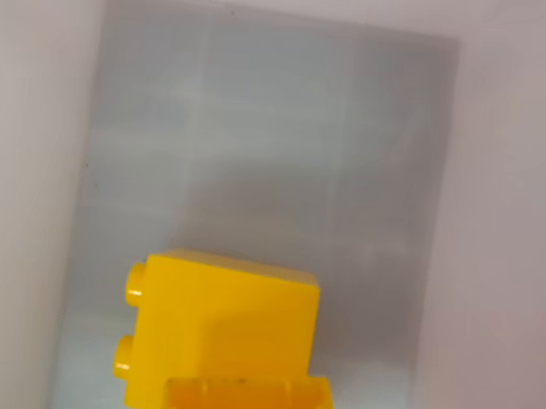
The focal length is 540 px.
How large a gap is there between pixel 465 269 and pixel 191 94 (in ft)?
0.269

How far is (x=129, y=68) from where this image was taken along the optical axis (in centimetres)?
15.0

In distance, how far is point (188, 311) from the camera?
11.7cm

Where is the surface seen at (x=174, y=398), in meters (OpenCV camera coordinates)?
(-0.016, 0.030, 0.089)

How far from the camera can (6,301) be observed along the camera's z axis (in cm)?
11.4

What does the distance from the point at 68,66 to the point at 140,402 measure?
0.075m

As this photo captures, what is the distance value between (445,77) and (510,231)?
0.059 meters

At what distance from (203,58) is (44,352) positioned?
0.085m

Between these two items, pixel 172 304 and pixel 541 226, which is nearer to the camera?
pixel 541 226

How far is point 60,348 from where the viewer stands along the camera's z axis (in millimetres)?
148

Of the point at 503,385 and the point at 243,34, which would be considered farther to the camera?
the point at 243,34

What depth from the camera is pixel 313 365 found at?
151 millimetres

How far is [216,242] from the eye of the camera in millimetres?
151

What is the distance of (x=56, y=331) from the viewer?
148mm

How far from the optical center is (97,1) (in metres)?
0.141

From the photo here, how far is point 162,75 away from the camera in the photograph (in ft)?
0.492

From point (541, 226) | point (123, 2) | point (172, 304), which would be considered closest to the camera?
point (541, 226)

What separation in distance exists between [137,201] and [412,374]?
0.287 feet

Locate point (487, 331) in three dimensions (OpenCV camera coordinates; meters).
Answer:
(0.042, 0.024, 0.112)

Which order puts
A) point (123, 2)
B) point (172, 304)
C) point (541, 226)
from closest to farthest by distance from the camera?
point (541, 226) < point (172, 304) < point (123, 2)

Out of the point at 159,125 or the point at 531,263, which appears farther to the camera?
the point at 159,125

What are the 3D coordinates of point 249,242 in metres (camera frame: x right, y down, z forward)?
(-0.007, 0.010, 0.151)

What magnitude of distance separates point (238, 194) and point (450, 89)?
0.210 ft
